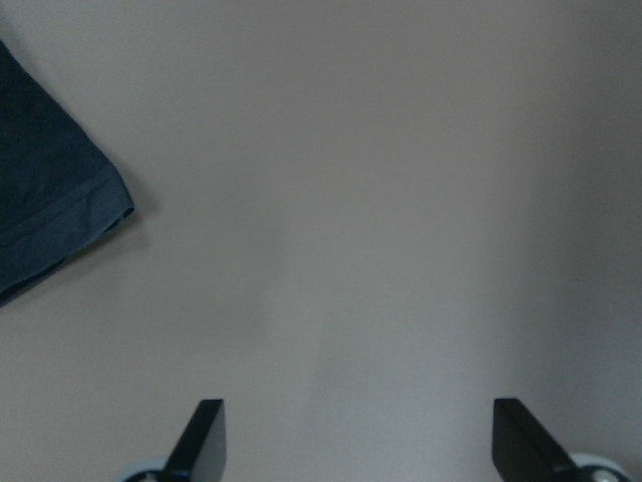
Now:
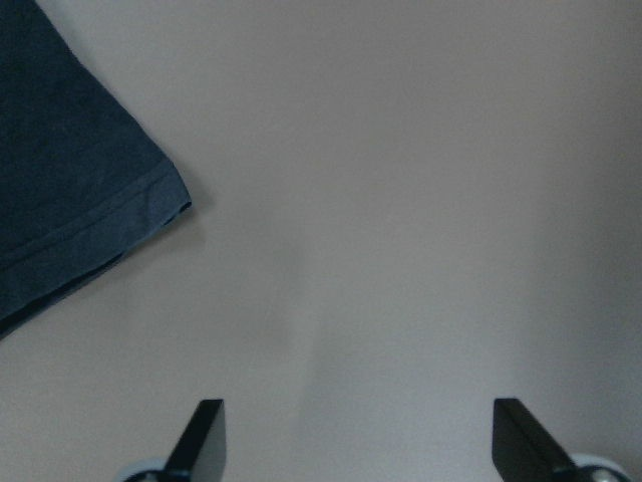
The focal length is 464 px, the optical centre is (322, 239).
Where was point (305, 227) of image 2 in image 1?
[251, 230]
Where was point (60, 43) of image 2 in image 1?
[1, 50]
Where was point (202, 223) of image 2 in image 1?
[147, 227]
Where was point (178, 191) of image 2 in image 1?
[120, 196]
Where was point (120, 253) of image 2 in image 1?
[63, 258]
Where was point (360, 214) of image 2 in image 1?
[306, 216]
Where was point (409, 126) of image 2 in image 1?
[357, 129]
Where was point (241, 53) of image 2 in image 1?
[188, 58]
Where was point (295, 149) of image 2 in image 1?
[242, 153]
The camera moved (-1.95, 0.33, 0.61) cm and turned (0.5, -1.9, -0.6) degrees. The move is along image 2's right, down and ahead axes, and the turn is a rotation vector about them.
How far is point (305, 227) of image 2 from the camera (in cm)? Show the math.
Same point in image 1: (251, 230)
Lens distortion: small
With the camera's turn undone = (251, 230) rotated by (-0.5, 1.9, 0.6) degrees = (267, 233)
Parallax in x = 267 − 305 = -38 px
Pixels from centre = 267 − 322 = -55 px
Depth = (focal length × move right − pixels from centre × move ahead) ÷ parallax = (464 × (-1.95) − (-55) × 0.61) ÷ (-38) = (-904.8 − (-33.55)) ÷ (-38) = -871.25 ÷ (-38) = 22.9 cm
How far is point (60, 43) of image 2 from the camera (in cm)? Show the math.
Same point in image 1: (1, 50)
Lens distortion: small
With the camera's turn undone = (1, 50) rotated by (-0.5, 1.9, 0.6) degrees = (26, 56)
Parallax in x = 26 − 60 = -34 px
Pixels from centre = 26 − 322 = -296 px
Depth = (focal length × move right − pixels from centre × move ahead) ÷ parallax = (464 × (-1.95) − (-296) × 0.61) ÷ (-34) = (-904.8 − (-180.56)) ÷ (-34) = -724.24 ÷ (-34) = 21.3 cm
